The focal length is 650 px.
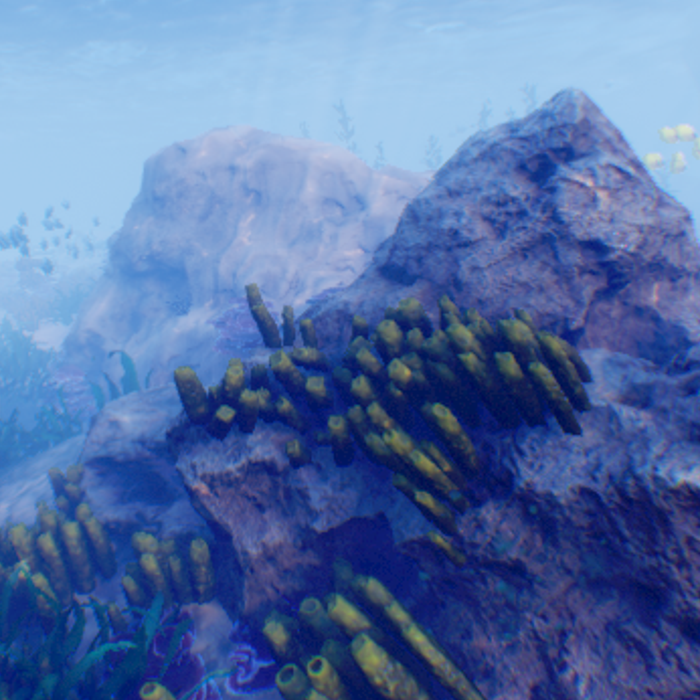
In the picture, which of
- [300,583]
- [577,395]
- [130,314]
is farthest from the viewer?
[130,314]

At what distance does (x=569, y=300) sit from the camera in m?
5.40

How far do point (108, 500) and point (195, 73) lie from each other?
41897 mm

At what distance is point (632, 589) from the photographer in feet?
13.1

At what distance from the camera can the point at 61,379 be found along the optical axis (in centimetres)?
1329

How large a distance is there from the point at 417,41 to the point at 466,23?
4201mm

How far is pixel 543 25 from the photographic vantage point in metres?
37.3

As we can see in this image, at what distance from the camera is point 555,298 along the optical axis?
540 centimetres

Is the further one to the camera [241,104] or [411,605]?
[241,104]

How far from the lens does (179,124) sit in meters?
70.5

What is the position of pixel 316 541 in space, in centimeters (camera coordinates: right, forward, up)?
(-29, 500, -134)

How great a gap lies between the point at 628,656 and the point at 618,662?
6 cm

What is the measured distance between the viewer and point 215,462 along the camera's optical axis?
5.08 meters

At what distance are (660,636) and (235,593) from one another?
9.45ft

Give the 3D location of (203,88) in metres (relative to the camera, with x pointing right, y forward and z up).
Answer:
(-11.66, 47.82, 20.86)

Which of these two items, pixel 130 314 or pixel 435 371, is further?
pixel 130 314

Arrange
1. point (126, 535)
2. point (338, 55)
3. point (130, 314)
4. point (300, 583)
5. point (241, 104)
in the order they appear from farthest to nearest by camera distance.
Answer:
point (241, 104)
point (338, 55)
point (130, 314)
point (126, 535)
point (300, 583)

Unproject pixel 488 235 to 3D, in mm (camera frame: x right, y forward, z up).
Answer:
(1125, 5611, 998)

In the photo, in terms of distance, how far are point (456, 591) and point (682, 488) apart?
1.53m

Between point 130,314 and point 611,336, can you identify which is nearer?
point 611,336

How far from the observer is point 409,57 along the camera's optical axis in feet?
142

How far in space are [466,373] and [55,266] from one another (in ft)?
105

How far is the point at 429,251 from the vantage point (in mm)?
5856
